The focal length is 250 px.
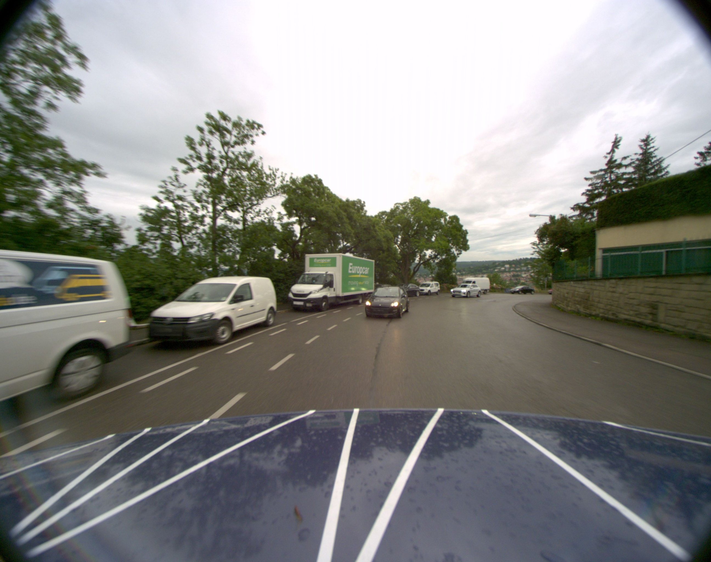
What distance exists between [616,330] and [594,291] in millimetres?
2213

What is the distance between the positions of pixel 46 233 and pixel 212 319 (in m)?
4.65

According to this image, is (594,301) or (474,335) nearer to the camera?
(474,335)

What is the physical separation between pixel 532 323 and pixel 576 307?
9.23ft

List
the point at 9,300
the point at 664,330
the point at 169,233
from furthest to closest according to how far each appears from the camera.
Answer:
the point at 169,233
the point at 664,330
the point at 9,300

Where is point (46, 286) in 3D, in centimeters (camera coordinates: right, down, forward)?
(-394, 4, 317)

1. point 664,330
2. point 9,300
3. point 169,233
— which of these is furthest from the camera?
point 169,233

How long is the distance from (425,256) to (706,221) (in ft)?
71.0

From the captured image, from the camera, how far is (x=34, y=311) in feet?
9.84

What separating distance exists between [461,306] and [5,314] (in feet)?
76.2

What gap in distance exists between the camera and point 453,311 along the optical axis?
1791 cm

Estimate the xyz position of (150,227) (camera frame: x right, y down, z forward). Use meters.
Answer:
(-10.61, -2.88, 12.81)

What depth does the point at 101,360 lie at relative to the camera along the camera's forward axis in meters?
3.74

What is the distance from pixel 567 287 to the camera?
14.4 meters

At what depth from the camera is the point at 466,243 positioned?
38097 mm

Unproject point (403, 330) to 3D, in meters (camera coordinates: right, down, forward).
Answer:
(1.78, 1.78, 9.56)

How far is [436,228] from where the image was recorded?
115 ft

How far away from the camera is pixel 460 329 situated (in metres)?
10.5

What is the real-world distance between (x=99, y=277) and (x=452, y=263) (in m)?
38.0

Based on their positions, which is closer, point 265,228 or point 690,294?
point 690,294

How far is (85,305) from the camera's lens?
359 centimetres

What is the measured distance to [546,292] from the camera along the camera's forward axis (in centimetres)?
5092

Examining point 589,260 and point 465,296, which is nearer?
point 589,260
